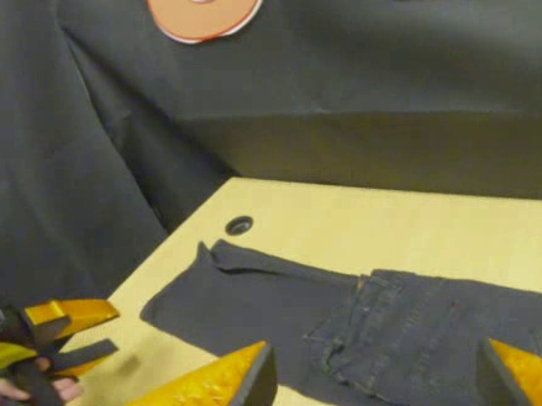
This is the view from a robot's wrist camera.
[request] What's the camera's distance to the spot at (231,235) in cm?
[reply] 66.9 centimetres
[request] Estimate how far from the lens the spot at (531,93) is. (in cm)
[reply] 35.3 centimetres
[request] Of the spot at (333,217) and the spot at (406,11), which one is farther from the camera?
[reply] the spot at (333,217)
